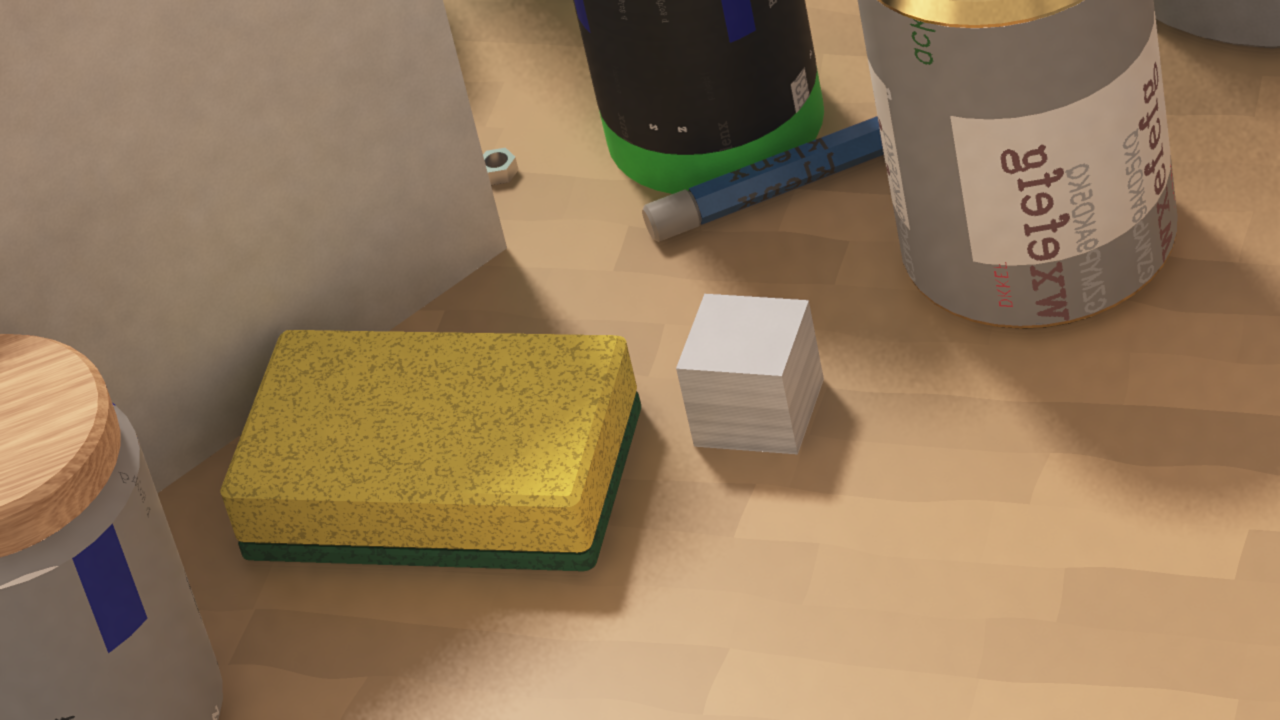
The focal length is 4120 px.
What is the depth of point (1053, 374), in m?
1.07
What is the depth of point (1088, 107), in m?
1.03
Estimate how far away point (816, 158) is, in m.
1.13
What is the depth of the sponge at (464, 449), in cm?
105.6
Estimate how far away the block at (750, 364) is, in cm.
105.7
